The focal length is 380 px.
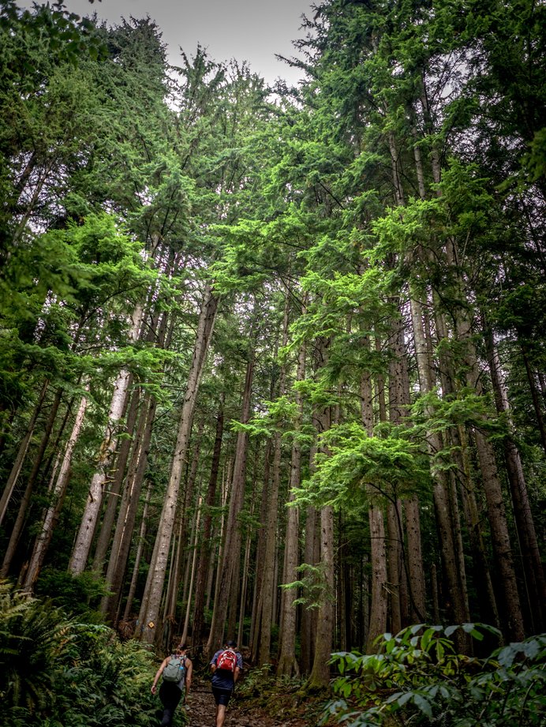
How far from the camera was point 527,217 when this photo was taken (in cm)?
921

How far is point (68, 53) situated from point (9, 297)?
6.70 feet

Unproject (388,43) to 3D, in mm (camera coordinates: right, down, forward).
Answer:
(3586, -9912, 11742)

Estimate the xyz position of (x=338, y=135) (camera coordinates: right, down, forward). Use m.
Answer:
(2.33, -8.15, 13.53)

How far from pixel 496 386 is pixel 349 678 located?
1315 centimetres

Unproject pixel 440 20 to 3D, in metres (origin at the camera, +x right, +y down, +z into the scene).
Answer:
(4.05, -8.29, 9.15)

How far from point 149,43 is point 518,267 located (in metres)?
20.2

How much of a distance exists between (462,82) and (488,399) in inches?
360

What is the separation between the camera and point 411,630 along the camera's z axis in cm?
219

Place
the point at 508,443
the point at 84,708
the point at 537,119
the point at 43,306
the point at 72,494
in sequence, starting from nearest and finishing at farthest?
the point at 84,708 < the point at 537,119 < the point at 43,306 < the point at 508,443 < the point at 72,494

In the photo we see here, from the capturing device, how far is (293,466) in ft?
42.7

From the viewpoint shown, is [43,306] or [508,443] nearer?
[43,306]

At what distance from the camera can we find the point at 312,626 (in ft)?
49.5

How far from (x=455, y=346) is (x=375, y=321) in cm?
242

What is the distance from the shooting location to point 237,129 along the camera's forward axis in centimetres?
1716

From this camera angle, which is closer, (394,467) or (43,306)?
(394,467)

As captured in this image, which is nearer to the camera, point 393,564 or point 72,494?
point 393,564

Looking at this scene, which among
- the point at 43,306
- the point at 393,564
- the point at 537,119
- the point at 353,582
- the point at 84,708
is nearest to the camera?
the point at 84,708

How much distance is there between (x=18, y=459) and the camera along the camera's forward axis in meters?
11.9

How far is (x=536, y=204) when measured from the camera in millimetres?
10156

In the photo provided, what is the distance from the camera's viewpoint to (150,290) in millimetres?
11422

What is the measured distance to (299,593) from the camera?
26.5 meters

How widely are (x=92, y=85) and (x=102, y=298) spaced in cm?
929
